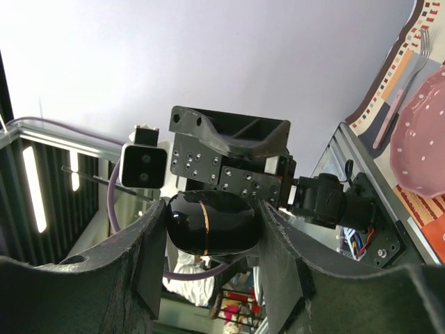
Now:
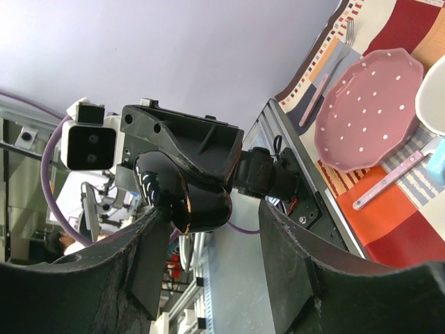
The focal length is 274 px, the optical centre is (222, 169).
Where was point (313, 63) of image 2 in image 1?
[385, 80]
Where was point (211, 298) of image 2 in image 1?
out of view
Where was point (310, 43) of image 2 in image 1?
[381, 61]
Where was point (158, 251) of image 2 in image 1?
on the gripper
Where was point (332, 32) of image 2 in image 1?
[405, 44]
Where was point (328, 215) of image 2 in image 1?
[413, 248]
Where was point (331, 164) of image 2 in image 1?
[412, 189]
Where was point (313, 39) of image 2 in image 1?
[383, 56]
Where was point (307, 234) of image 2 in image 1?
on the gripper
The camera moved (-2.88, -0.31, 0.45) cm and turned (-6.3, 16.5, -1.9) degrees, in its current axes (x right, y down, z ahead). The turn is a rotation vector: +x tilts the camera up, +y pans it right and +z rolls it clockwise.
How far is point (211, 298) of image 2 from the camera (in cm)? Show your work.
Match in image 1: out of view, so can't triangulate
Estimated depth ≈ 76.5 cm
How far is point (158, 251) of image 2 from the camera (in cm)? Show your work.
Match in image 1: it moves with the camera, so can't triangulate
Estimated depth ≈ 10.7 cm
